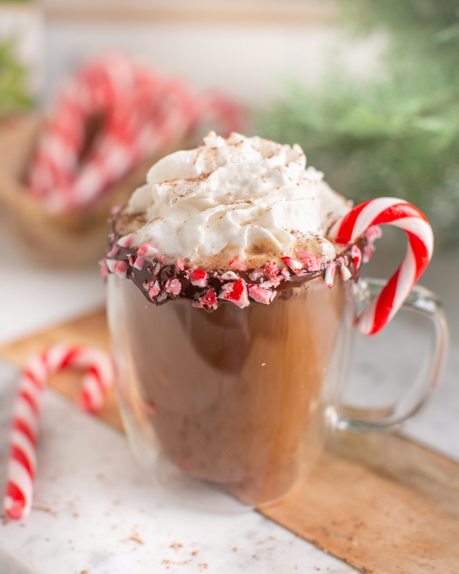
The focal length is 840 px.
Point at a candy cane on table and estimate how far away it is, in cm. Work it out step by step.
Position in the image: (31, 413)
Opposite edges: (4, 504), (81, 346)
Span in the image = √((81 − 4)² + (504 − 346)²) = 176 px
Real span ≈ 7.4 cm
Depth = focal length × real span / span in the image = 840 × 7.4 / 176 = 35.3 cm
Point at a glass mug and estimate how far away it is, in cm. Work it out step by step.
Position in the image: (245, 384)
Opposite edges: (121, 407), (445, 349)
Span in the image = √((445 − 121)² + (407 − 349)²) = 329 px
Real span ≈ 11.6 cm
Depth = focal length × real span / span in the image = 840 × 11.6 / 329 = 29.6 cm
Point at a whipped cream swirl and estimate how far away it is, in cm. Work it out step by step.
Position in the image: (235, 204)
Opposite edges: (128, 204), (346, 203)
Span in the image = √((346 − 128)² + (204 − 203)²) = 218 px
Real span ≈ 7.3 cm
Depth = focal length × real span / span in the image = 840 × 7.3 / 218 = 28.1 cm
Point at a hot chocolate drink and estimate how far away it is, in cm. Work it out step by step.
Position in the image: (231, 307)
Opposite edges: (229, 138), (240, 497)
Span in the image = √((240 − 229)² + (497 − 138)²) = 359 px
Real span ≈ 12.1 cm
Depth = focal length × real span / span in the image = 840 × 12.1 / 359 = 28.3 cm
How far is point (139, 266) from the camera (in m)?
0.276
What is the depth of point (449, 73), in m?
0.407
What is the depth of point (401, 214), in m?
0.286
